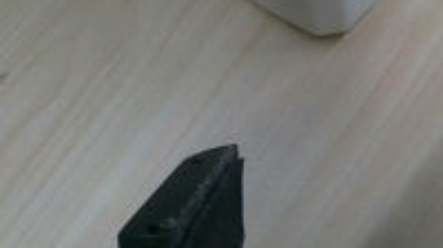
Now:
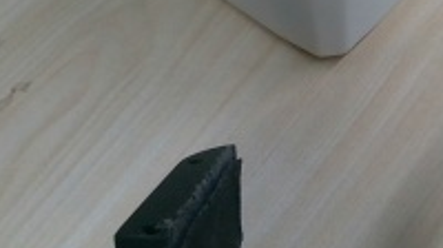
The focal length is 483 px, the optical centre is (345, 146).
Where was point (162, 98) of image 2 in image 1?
[149, 87]
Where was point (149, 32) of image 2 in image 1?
[131, 11]
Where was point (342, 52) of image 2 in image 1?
[343, 29]
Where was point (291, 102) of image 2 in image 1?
[288, 88]
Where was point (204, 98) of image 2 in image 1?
[194, 85]
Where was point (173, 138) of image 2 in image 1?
[162, 131]
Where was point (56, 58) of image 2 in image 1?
[32, 45]
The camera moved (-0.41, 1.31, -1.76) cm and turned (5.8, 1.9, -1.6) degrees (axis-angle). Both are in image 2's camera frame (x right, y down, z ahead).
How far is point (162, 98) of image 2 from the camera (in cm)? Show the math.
Same point in image 1: (149, 87)
Lens distortion: small
With the camera's turn undone = (149, 87) rotated by (-5.8, -1.9, 1.6) degrees = (133, 130)
Shift in y = 130 − 98 = 32 px
Pixels from centre = 130 − 146 = -16 px
Depth = (focal length × move down − pixels from centre × move ahead) / shift = (483 × 1.31 − (-16) × (-1.76)) / 32 = (632.73 − 28.16) / 32 = 604.57 / 32 = 18.9 cm
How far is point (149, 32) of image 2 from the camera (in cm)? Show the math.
Same point in image 1: (131, 11)
Lens distortion: small
With the camera's turn undone = (131, 11) rotated by (-5.8, -1.9, 1.6) degrees = (120, 55)
Shift in x = 120 − 149 = -29 px
Pixels from centre = 120 − 345 = -225 px
Depth = (focal length × move right − pixels from centre × move ahead) / shift = (483 × (-0.41) − (-225) × (-1.76)) / (-29) = (-198.03 − 396) / (-29) = -594.03 / (-29) = 20.5 cm
